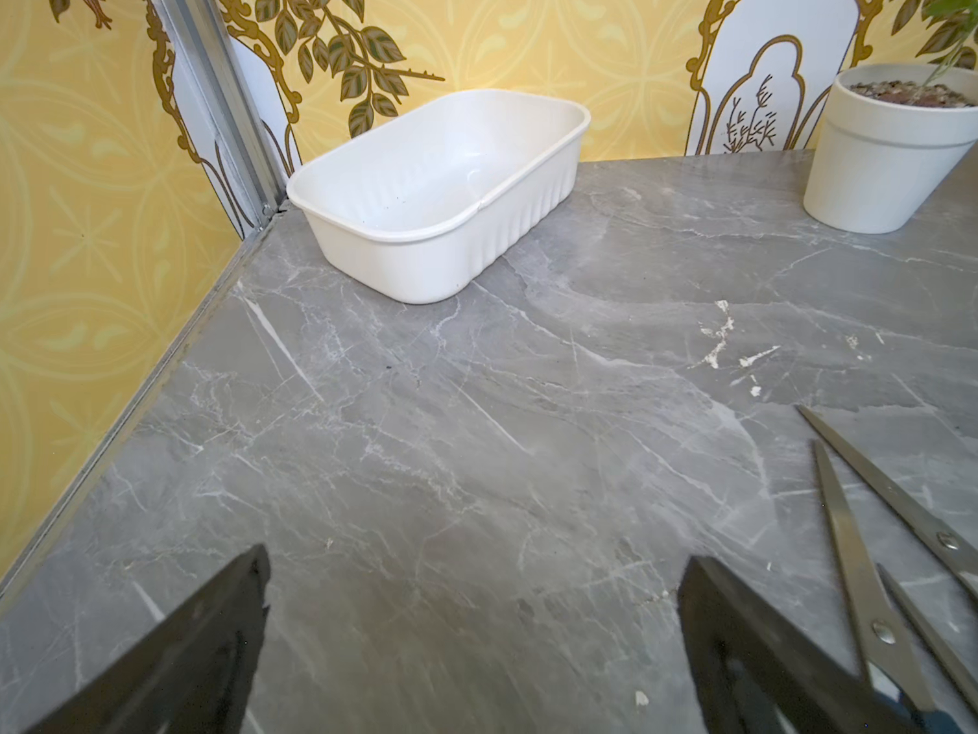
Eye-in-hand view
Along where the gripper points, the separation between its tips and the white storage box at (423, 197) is 0.37 metres.
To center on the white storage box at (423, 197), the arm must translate left.
